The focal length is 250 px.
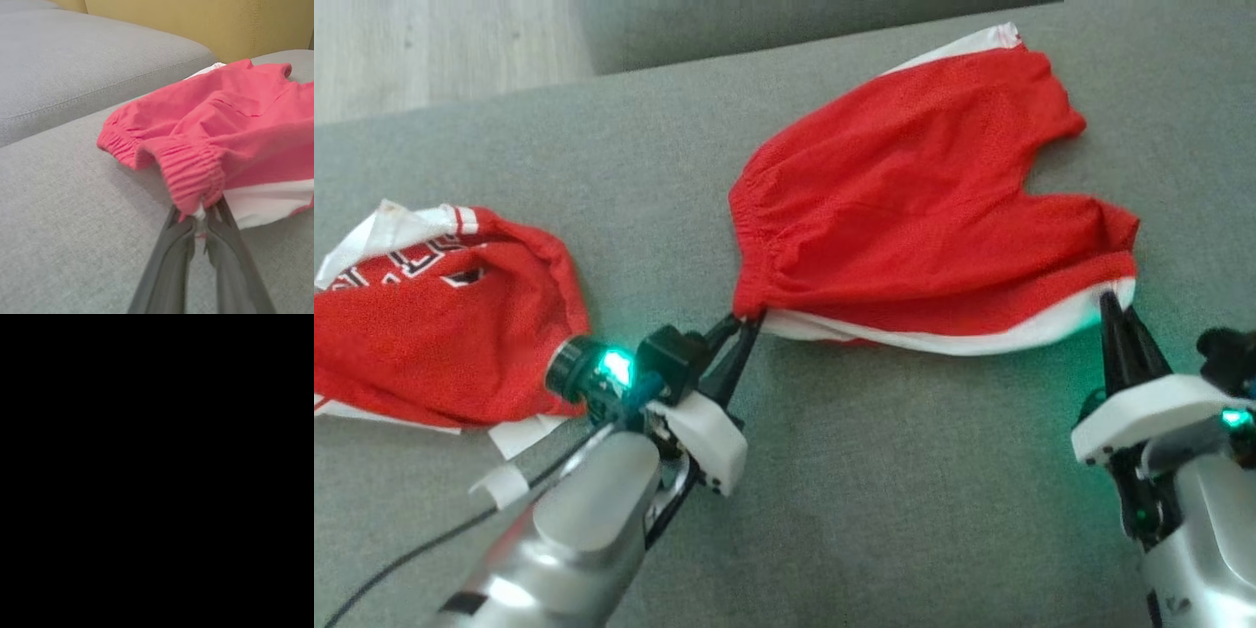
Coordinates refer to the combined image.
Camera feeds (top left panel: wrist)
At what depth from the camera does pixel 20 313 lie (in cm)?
12.8

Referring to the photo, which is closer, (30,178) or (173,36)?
(30,178)

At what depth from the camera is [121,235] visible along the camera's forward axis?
0.156 meters

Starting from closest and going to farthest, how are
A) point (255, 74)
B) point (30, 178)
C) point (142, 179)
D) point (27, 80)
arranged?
point (142, 179), point (30, 178), point (255, 74), point (27, 80)

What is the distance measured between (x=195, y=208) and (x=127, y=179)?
4.54 inches

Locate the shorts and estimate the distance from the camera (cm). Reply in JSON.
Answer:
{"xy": [258, 116], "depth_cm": 22.7}

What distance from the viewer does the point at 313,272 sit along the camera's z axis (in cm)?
12.0

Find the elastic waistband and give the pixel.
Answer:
(191, 172)

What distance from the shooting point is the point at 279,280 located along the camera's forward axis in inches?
4.70

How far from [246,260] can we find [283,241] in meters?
0.090

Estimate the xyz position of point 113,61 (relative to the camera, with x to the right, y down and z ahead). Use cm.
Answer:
(-8.7, -19.8, 54.0)

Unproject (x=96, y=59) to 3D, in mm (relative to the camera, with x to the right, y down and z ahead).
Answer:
(-123, -201, 542)

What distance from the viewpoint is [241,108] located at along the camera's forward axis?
23.3cm

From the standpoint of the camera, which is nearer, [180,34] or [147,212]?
[147,212]

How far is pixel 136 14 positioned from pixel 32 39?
45.2 cm

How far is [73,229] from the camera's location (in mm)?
166

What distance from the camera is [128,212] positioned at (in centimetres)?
17.0

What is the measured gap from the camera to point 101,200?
18.3 cm

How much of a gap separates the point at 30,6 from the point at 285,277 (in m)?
1.817
